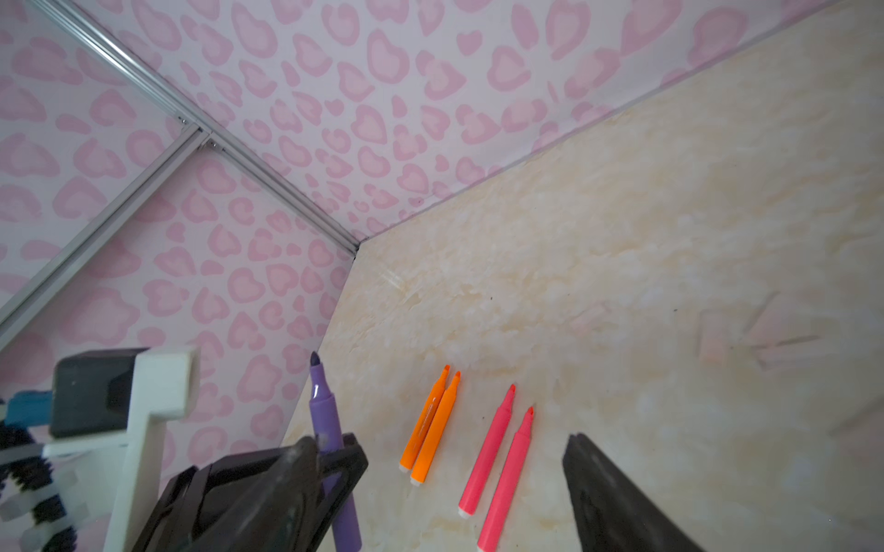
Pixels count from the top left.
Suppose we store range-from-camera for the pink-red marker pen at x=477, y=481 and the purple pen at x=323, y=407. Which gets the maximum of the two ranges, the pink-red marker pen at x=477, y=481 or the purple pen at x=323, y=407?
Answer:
The pink-red marker pen
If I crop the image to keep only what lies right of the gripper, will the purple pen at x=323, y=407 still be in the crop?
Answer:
No
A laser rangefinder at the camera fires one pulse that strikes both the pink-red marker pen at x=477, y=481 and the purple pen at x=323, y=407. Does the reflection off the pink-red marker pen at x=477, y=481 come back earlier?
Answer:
No
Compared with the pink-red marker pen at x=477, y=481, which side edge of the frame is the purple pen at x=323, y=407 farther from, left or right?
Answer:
Right
